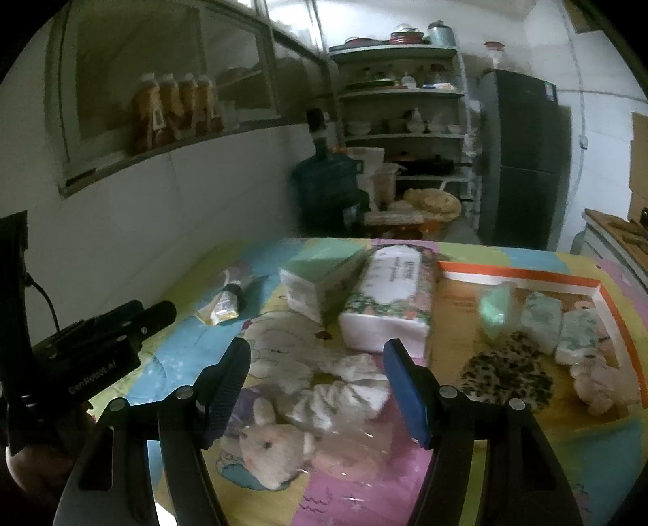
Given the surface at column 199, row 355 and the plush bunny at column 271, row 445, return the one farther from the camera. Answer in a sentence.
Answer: Comparing the surface at column 199, row 355 with the plush bunny at column 271, row 445, the object at greater depth is the surface at column 199, row 355.
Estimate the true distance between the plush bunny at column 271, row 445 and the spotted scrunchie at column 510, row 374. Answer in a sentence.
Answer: Going straight from the plush bunny at column 271, row 445 to the spotted scrunchie at column 510, row 374 covers 0.203 meters.
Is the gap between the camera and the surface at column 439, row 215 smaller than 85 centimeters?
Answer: No
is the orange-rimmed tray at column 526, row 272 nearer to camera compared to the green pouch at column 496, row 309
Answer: No
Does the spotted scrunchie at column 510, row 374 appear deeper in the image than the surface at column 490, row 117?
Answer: No
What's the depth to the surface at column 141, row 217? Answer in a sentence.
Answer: The camera is separated from the surface at column 141, row 217 by 0.376 meters.
